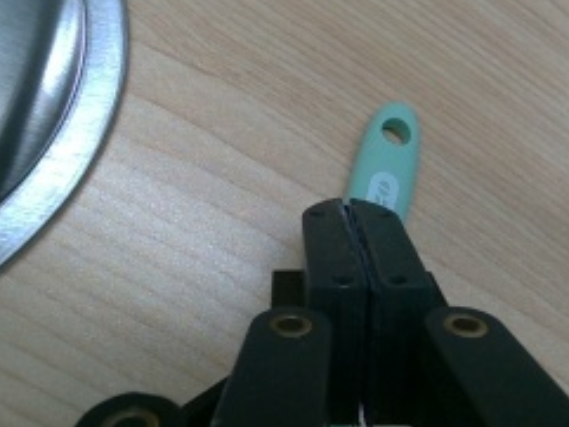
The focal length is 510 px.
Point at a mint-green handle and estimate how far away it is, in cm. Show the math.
Pixel: (383, 171)
Opposite edges: (362, 146), (416, 166)
Apparent size = √((416 − 362)² + (166 − 146)²) = 58 px
Actual size ≈ 1.4 cm
Depth = focal length × actual size ÷ apparent size = 510 × 1.4 ÷ 58 = 12.3 cm
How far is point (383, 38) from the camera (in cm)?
14.0
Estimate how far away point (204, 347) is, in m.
0.11
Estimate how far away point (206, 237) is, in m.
0.12
